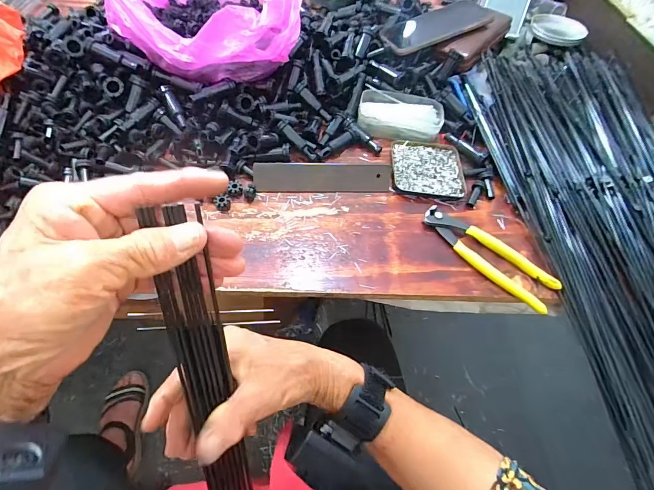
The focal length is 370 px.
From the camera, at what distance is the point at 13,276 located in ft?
0.488

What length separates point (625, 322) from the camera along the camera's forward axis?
41.4 centimetres

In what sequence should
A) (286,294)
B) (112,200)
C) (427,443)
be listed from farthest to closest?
(286,294) → (427,443) → (112,200)

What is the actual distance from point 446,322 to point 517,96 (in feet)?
2.401

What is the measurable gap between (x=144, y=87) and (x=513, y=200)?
499 millimetres

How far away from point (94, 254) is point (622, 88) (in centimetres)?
66.4

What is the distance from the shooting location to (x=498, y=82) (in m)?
0.555

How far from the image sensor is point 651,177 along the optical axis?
0.468 m

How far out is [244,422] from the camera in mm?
250

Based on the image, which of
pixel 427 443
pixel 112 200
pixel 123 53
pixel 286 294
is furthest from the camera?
pixel 123 53

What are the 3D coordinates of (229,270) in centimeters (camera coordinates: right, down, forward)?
(-5.9, 1.5, 21.9)

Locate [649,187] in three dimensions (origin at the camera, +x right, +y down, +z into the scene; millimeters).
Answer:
(392, -71, 464)

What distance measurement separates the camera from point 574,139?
49.7cm

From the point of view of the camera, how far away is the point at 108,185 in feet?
0.594

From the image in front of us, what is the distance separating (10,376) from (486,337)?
1097mm

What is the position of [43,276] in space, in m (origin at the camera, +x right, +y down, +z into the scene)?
(-0.120, 0.013, 0.150)

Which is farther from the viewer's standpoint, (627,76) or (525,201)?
(627,76)

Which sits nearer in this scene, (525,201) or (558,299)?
(558,299)

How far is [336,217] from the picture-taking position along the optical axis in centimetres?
45.9

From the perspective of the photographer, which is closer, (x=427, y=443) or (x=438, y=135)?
(x=427, y=443)

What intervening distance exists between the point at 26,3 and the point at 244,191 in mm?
588

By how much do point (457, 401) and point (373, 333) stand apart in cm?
64.1

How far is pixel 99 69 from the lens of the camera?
0.454m
